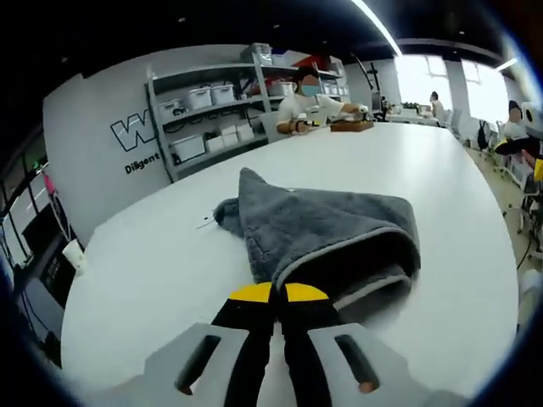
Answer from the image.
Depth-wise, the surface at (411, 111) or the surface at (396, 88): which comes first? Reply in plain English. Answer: The surface at (411, 111) is closest.
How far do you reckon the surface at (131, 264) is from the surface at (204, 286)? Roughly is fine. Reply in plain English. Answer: Straight line: 8 inches.
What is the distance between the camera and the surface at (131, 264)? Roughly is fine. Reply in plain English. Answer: Around 11 inches.
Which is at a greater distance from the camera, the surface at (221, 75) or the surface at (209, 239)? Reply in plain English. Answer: The surface at (221, 75) is deeper.
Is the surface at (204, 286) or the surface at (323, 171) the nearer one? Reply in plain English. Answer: The closer one is the surface at (204, 286).
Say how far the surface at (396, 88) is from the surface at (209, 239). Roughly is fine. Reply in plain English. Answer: My estimate is 257 inches.
